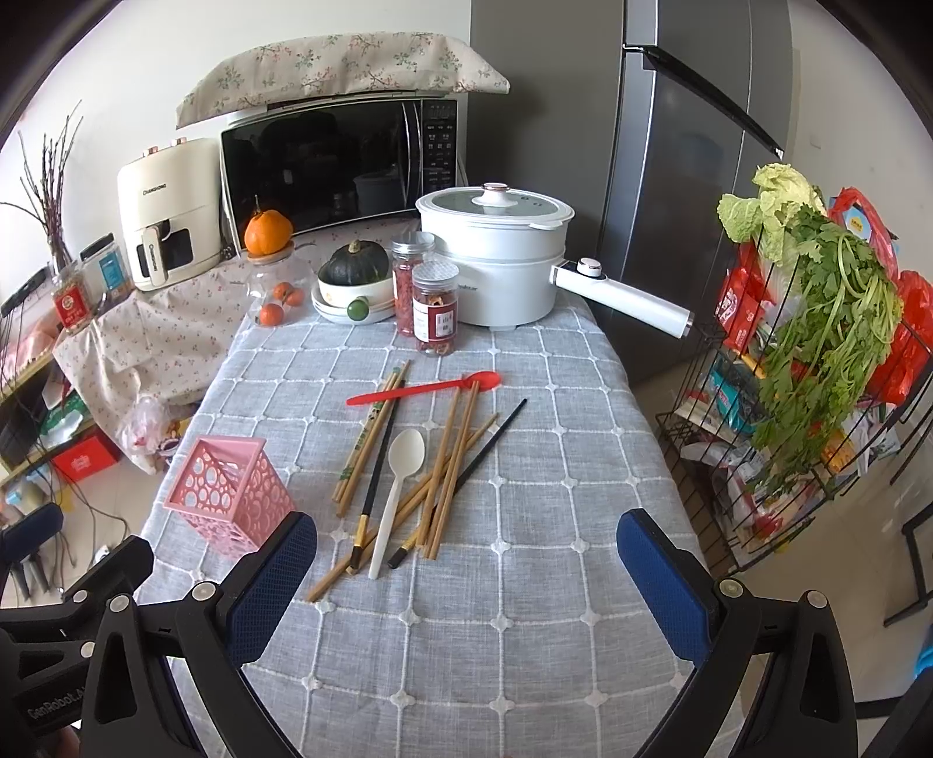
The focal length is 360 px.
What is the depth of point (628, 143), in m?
0.432
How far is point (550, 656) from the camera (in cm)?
22.1
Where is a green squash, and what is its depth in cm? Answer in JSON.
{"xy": [361, 262], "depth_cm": 48.8}
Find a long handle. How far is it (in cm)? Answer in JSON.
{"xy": [396, 485], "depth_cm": 32.3}
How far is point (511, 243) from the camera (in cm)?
41.8
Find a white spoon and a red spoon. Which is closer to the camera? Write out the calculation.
White spoon: at (406, 453), depth ≈ 36.2 cm
Red spoon: at (487, 380), depth ≈ 44.2 cm
Comparison: 36.2 < 44.2
Closer: white spoon
